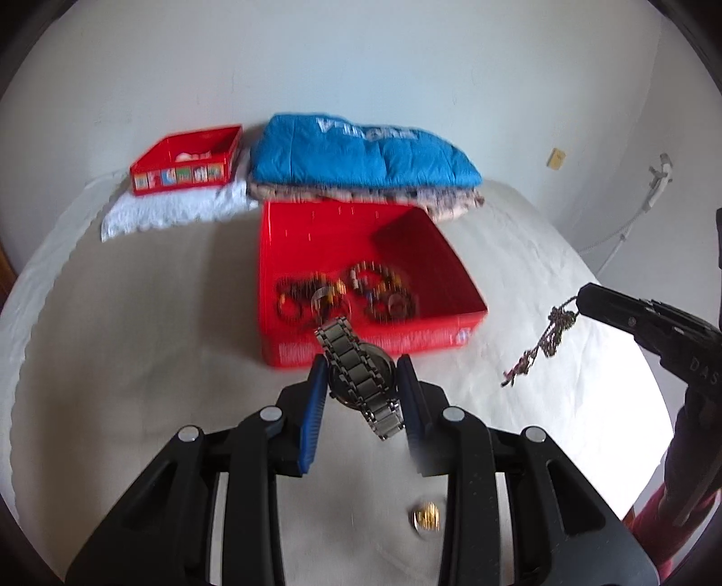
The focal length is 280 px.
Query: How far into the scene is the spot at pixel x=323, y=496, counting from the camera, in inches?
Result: 7.8in
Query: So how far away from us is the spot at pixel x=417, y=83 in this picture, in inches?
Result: 23.0in
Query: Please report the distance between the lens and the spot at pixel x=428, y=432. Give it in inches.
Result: 2.9in
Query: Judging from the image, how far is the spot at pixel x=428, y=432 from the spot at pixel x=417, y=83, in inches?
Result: 32.2in
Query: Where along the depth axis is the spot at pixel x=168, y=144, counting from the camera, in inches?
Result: 20.7in
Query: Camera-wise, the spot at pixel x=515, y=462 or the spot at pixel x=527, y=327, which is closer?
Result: the spot at pixel x=515, y=462
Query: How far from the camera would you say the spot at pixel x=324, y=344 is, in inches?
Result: 4.9in
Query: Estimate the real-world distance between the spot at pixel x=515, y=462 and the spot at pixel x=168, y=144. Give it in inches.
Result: 34.1in
